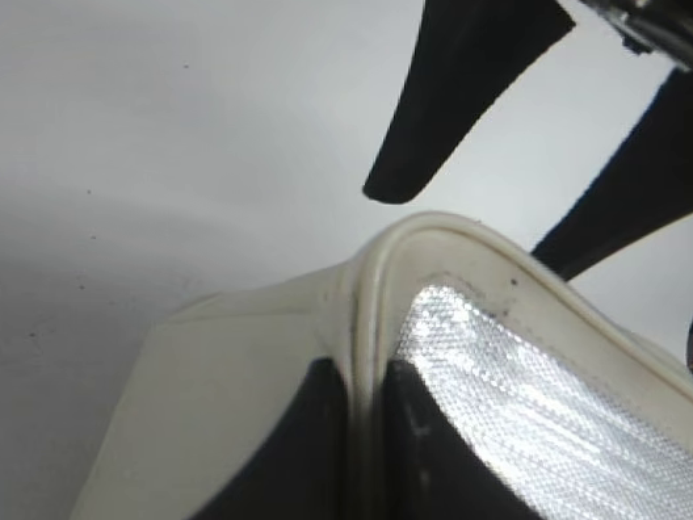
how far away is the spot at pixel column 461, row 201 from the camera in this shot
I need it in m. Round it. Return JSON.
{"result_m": 0.33}
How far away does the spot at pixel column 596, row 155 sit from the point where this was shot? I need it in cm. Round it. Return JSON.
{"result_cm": 38}
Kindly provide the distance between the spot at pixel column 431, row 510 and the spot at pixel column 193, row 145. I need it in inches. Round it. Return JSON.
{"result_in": 10}
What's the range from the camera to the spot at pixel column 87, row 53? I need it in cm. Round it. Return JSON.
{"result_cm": 28}
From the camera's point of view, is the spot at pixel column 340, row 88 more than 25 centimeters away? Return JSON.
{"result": true}
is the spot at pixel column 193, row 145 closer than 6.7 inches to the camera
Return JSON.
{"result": false}
